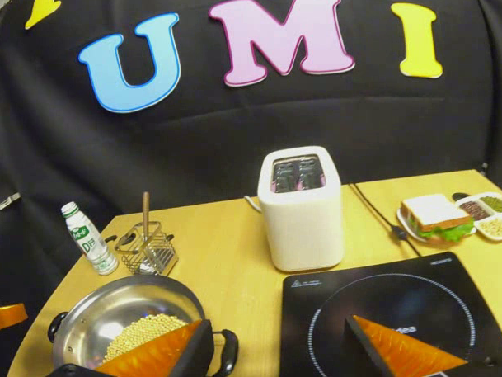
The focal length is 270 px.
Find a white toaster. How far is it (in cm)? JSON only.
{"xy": [301, 200], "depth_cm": 37.5}
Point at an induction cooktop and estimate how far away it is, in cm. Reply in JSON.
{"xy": [415, 294], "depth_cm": 29.9}
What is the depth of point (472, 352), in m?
0.187
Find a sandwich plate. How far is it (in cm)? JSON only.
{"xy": [403, 221], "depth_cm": 50.6}
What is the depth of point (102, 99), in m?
0.612
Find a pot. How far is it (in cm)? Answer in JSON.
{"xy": [139, 295], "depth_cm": 38.4}
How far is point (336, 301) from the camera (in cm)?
32.9
